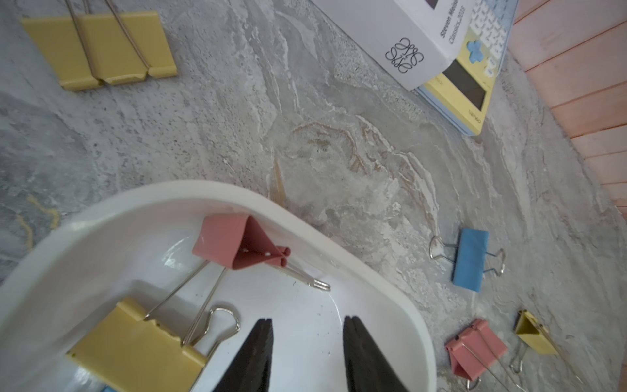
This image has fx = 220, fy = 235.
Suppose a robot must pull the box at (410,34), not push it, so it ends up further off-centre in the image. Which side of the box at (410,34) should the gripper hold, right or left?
right
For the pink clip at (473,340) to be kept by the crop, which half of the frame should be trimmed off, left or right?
left
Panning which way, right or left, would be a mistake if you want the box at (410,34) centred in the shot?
left
